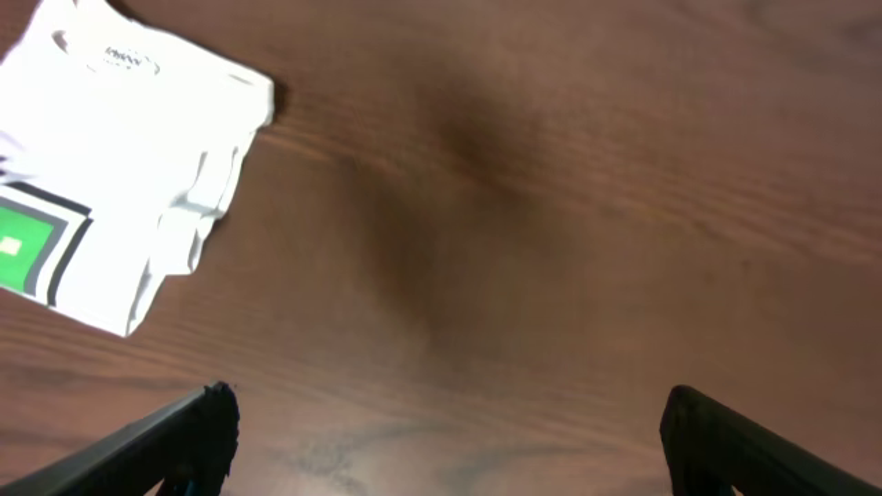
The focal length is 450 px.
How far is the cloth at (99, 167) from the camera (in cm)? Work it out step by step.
Real span ≈ 20.5 cm
Edges: (38, 301), (163, 32)
Span in the image = √((163 − 38)² + (301 − 32)²) = 297 px
Distance = focal length × real span / span in the image = 450 × 20.5 / 297 = 31.1 cm
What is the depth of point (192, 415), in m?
0.081
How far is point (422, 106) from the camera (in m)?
0.380
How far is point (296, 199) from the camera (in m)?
0.350
